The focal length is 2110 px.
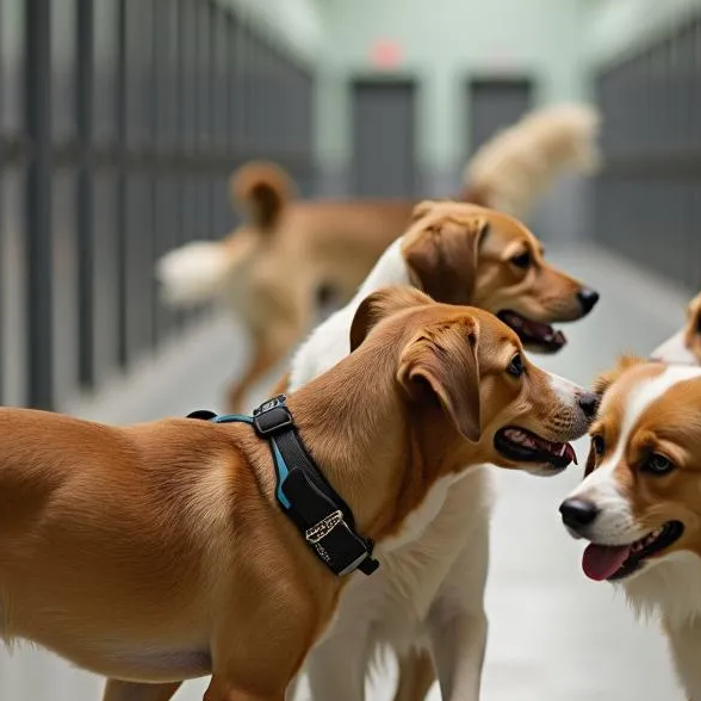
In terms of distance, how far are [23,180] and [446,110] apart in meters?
20.5

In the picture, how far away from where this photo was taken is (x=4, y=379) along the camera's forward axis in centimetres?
934

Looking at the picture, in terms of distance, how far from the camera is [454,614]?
3627 millimetres

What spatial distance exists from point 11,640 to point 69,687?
1.96m

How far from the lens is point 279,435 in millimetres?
3241

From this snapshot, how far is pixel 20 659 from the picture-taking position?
17.6ft

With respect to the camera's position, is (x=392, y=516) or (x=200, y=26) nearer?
(x=392, y=516)

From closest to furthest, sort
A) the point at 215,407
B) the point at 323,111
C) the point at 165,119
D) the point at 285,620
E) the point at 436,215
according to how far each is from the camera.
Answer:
1. the point at 285,620
2. the point at 436,215
3. the point at 215,407
4. the point at 165,119
5. the point at 323,111

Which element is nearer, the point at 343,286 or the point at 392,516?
the point at 392,516

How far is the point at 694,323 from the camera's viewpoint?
4.64m

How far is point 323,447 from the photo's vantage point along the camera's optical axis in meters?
3.22

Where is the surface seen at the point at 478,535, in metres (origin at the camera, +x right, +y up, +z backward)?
(0.22, -0.32, -3.64)

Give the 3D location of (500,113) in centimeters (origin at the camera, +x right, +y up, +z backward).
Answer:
(214, 337, -3038)

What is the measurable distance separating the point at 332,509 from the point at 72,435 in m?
0.40

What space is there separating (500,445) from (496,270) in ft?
2.89

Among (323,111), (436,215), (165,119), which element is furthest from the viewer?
(323,111)

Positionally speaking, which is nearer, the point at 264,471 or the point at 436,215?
the point at 264,471

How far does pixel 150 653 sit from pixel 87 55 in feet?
28.1

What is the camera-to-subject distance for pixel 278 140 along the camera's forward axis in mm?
24496

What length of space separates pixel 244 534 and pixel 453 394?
0.38m

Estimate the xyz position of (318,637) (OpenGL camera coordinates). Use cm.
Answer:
(-5, -44, -321)

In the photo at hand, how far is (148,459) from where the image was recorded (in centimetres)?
319

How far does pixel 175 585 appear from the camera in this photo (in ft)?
10.2
